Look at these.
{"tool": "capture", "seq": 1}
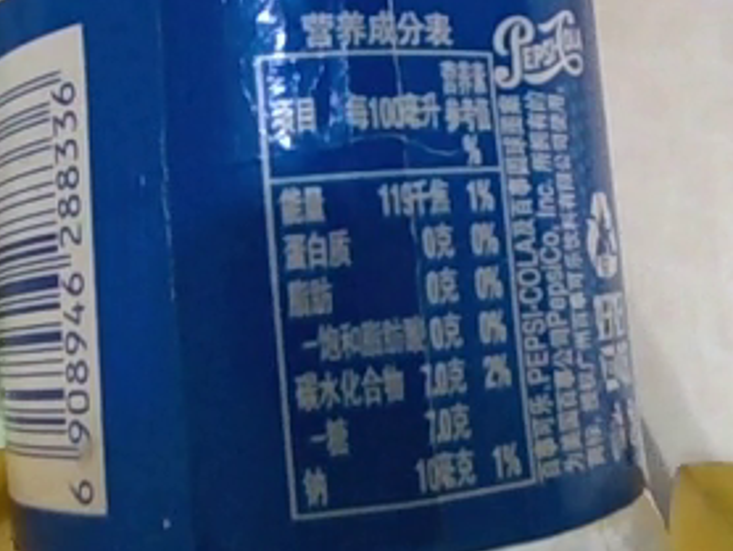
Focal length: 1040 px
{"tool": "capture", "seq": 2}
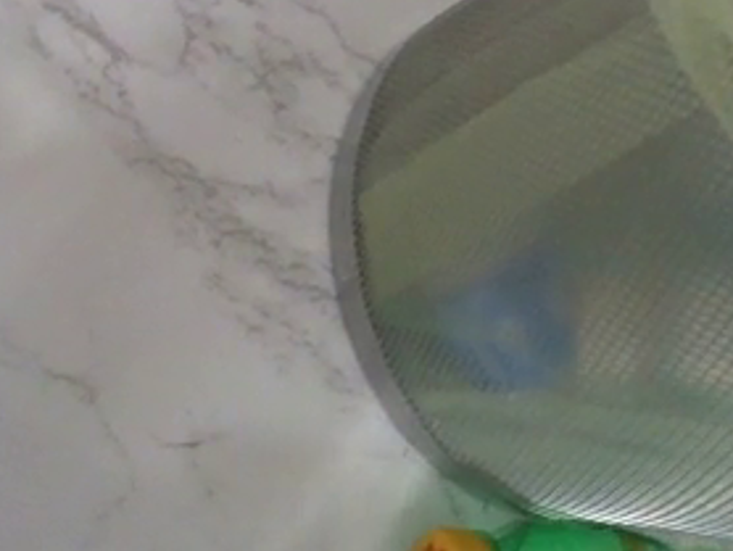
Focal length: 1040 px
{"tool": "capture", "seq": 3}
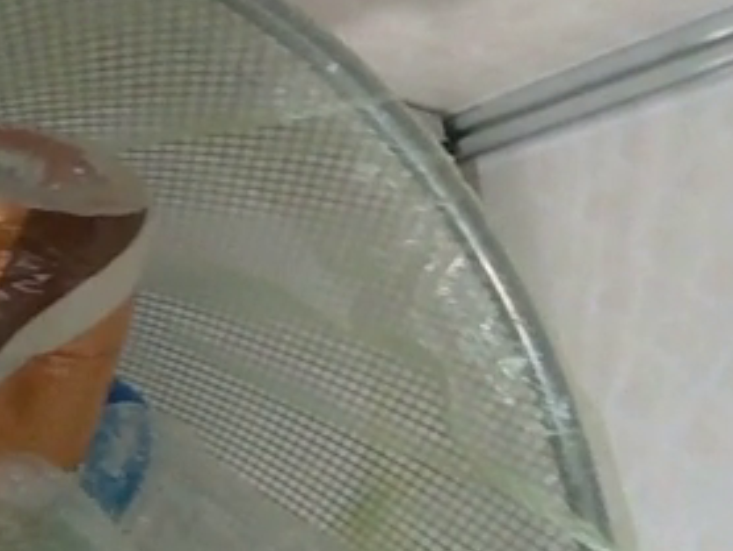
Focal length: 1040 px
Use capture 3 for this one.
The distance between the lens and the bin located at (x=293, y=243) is 227 mm.
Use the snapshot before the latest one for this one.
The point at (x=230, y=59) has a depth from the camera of 366 mm.
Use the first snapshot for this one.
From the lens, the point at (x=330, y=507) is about 74 mm away.
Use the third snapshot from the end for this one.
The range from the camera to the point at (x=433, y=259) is 77 mm.
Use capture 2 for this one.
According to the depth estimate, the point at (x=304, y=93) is 382 mm from the camera.
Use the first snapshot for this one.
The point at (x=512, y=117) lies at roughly 80 mm from the camera.
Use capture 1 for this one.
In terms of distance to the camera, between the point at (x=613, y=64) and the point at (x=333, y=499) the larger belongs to the point at (x=613, y=64).
